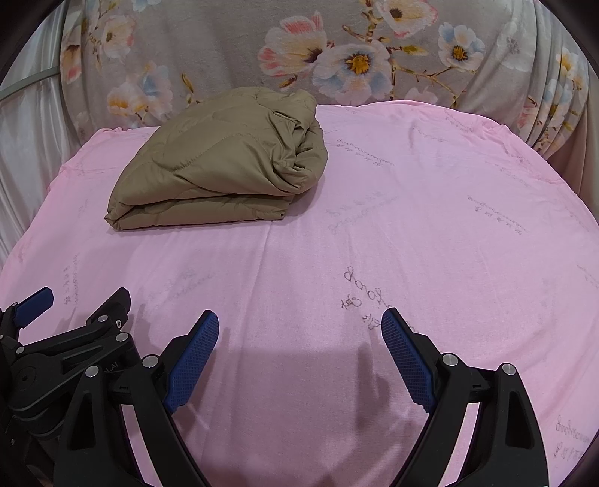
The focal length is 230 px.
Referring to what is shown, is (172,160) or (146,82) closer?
(172,160)

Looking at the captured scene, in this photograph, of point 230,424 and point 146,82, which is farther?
point 146,82

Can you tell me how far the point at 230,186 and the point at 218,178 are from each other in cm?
1.4

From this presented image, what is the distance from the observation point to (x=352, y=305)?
0.502ft

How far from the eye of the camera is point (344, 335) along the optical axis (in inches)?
5.38

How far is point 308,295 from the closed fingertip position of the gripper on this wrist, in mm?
32

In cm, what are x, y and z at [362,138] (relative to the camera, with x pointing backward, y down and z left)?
(-38.0, -20.6, -11.2)

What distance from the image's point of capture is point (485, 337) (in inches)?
4.69

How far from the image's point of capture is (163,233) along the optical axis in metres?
0.22

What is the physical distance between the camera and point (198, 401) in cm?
10.5

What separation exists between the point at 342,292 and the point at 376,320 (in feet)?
0.10

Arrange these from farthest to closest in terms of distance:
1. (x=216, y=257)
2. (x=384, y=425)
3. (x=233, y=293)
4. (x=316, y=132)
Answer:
(x=316, y=132)
(x=216, y=257)
(x=233, y=293)
(x=384, y=425)

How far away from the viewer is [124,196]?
197 mm

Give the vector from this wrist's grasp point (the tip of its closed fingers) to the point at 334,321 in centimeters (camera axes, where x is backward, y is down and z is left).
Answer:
(-1.5, 0.9, -2.0)

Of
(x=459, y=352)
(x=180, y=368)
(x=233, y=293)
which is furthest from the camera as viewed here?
(x=233, y=293)

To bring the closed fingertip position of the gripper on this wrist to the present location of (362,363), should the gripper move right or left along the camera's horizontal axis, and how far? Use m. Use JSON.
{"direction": "right", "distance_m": 0.035}

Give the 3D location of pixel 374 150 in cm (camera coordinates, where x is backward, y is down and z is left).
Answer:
(-34.5, -16.5, -12.1)

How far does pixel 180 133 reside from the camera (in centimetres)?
22.9

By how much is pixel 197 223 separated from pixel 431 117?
631mm

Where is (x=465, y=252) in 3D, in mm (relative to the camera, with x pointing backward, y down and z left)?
(-182, 1, -158)

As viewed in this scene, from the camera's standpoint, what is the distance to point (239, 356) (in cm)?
12.8

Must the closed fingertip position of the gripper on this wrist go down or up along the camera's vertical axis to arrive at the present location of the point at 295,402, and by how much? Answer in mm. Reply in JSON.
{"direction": "down", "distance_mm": 46}

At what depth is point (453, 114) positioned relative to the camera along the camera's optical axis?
1.565 ft

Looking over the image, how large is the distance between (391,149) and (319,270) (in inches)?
11.58

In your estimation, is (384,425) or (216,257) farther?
(216,257)

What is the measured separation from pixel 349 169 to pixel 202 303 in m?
0.25

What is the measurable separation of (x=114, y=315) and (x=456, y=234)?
296 mm
